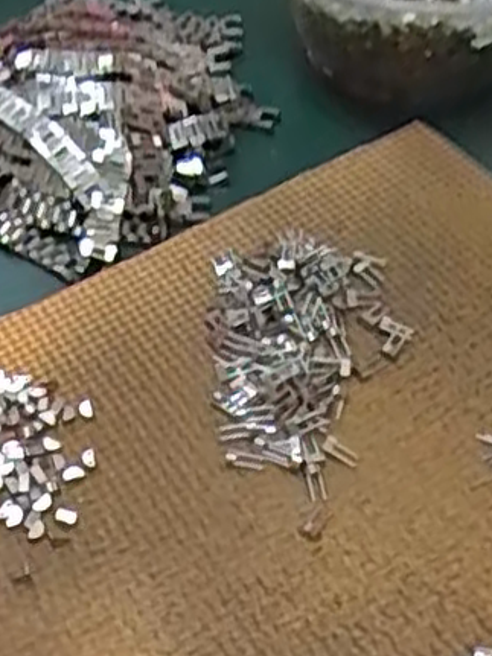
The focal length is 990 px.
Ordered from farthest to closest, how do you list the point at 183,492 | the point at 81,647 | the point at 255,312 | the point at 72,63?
the point at 72,63 > the point at 255,312 > the point at 183,492 > the point at 81,647

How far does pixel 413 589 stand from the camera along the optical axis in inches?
11.41

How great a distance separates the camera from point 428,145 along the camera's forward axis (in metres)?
0.41

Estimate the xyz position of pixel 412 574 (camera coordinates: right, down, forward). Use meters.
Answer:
(0.048, 0.072, 0.293)

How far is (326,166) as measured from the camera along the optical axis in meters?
0.40

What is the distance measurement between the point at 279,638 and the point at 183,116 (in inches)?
8.62

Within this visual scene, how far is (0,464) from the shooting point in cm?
30.6

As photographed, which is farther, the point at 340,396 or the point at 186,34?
the point at 186,34

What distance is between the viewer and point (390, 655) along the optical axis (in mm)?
276

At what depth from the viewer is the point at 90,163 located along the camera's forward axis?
38.6cm

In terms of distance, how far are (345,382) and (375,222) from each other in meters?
0.08

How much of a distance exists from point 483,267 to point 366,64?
0.11 metres

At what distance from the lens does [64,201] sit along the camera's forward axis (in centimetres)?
38.5

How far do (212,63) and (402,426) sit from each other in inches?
7.95

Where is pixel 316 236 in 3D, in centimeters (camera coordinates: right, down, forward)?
(2.5, -3.4, 37.3)

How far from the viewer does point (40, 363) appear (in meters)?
0.34

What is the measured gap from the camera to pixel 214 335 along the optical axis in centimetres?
34.5

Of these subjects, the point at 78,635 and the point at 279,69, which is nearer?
the point at 78,635

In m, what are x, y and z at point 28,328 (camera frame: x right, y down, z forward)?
(-0.078, 0.000, 0.350)

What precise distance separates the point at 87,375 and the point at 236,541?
79 millimetres

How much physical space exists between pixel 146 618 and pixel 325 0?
0.28 m

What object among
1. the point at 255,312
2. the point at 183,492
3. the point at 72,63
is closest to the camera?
the point at 183,492

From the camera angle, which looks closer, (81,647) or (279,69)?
(81,647)
